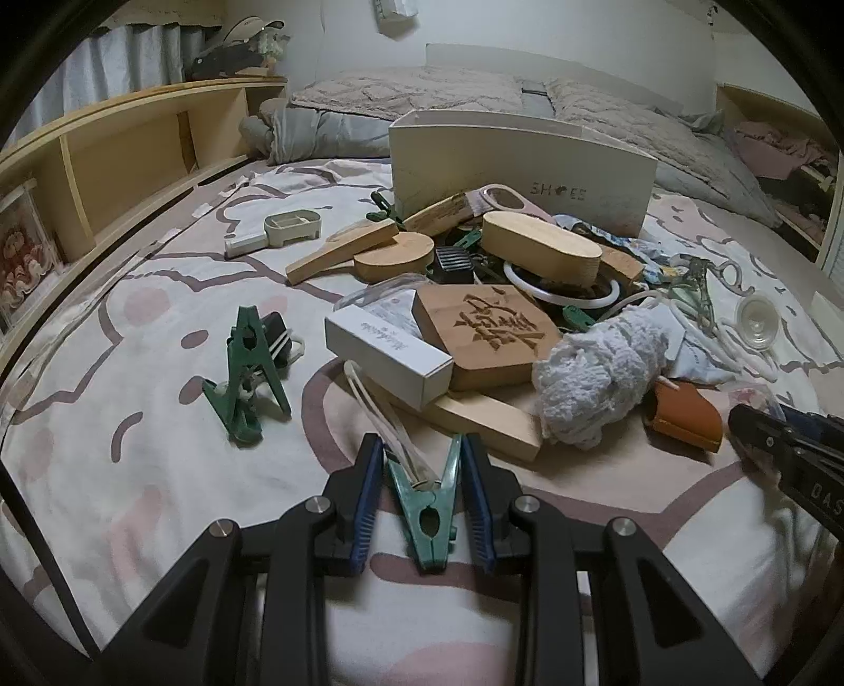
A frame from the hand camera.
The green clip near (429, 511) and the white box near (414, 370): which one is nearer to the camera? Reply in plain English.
Comparing how far the green clip near (429, 511) and the white box near (414, 370) are from the camera, the nearer is the green clip.
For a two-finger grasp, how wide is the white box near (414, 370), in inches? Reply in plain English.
A grasp on the white box near (414, 370) requires a jaw opening of about 1.0 in.
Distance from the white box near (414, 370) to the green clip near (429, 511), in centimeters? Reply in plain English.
Measured in 3D, the distance from the green clip near (429, 511) to the white box near (414, 370) is 5.3 cm.
